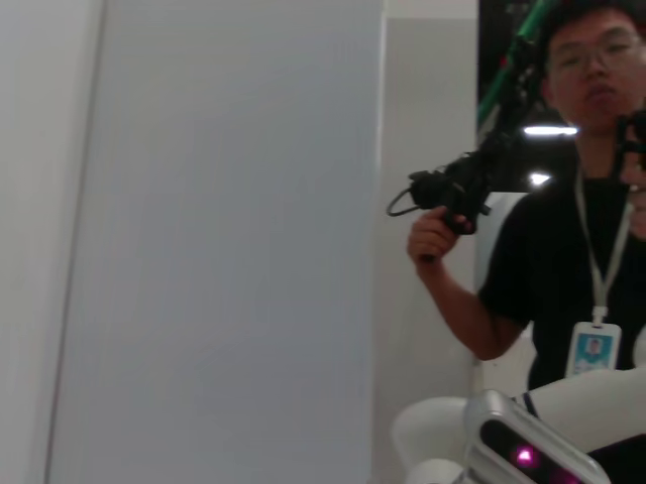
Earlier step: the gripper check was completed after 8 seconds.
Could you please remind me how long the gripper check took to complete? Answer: The gripper check took 8 seconds to complete.
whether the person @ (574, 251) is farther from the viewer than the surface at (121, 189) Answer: Yes.
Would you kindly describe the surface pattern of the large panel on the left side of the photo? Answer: Plain and smooth, with no print
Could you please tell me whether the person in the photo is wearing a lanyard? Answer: Yes, the person is wearing a lanyard around the neck.
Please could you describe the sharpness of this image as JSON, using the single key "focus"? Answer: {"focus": "slightly blurry"}
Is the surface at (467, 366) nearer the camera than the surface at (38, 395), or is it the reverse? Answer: The surface at (38, 395).
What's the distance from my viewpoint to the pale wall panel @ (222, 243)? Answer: 28.1 inches.
